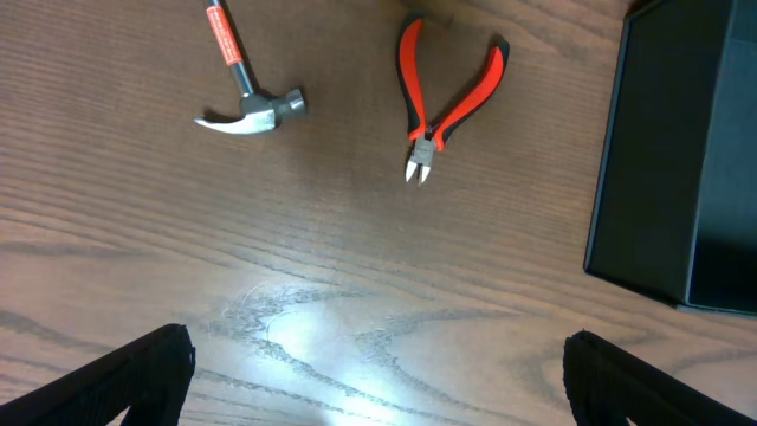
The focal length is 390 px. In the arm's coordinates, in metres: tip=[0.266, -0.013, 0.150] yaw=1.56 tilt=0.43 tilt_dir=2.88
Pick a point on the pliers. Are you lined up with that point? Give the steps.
Pliers: pixel (429, 136)
Spot straight below the gripper: (352, 254)
Offset right in the image: about 0.048 m
Offset up in the image: about 0.078 m
Image right, in the arm's axes = (cos(yaw), sin(yaw)) = (cos(1.56), sin(1.56)) = (0.011, 1.000)
Image up, in the arm's axes = (-sin(yaw), cos(yaw)) = (-1.000, 0.011)
Move = offset right * image right + offset up * image up = 0.048 * (0.011, 1.000) + 0.078 * (-1.000, 0.011) = (-0.077, 0.049) m
Target = tip + move = (0.266, -0.013) + (-0.077, 0.049) = (0.189, 0.036) m
Distance to move = sqrt((-0.077)^2 + 0.049^2) = 0.091 m
Lined up (within 0.02 m)? 0.091 >= 0.02, so no
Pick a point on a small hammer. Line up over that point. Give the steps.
Small hammer: pixel (264, 110)
Spot straight below the gripper: (352, 254)
Offset right in the image: about -0.055 m
Offset up in the image: about 0.089 m
Image right, in the arm's axes = (cos(yaw), sin(yaw)) = (cos(1.56), sin(1.56)) = (0.011, 1.000)
Image up, in the arm's axes = (-sin(yaw), cos(yaw)) = (-1.000, 0.011)
Move = offset right * image right + offset up * image up = -0.055 * (0.011, 1.000) + 0.089 * (-1.000, 0.011) = (-0.090, -0.054) m
Target = tip + move = (0.266, -0.013) + (-0.090, -0.054) = (0.176, -0.067) m
Distance to move = sqrt((-0.090)^2 + (-0.054)^2) = 0.105 m
Lined up before moving (within 0.02 m)? 0.105 >= 0.02, so no
